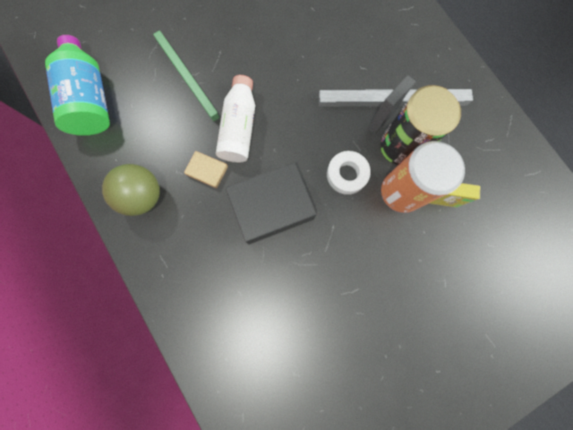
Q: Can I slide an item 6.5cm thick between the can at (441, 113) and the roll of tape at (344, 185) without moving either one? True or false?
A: false
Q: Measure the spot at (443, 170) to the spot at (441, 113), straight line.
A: ~7.3cm
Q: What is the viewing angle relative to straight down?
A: ~10 degrees
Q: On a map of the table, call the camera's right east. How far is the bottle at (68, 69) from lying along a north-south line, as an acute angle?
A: ~18 degrees
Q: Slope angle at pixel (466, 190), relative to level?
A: ~0 degrees
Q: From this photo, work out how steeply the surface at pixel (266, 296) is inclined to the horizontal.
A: ~0 degrees
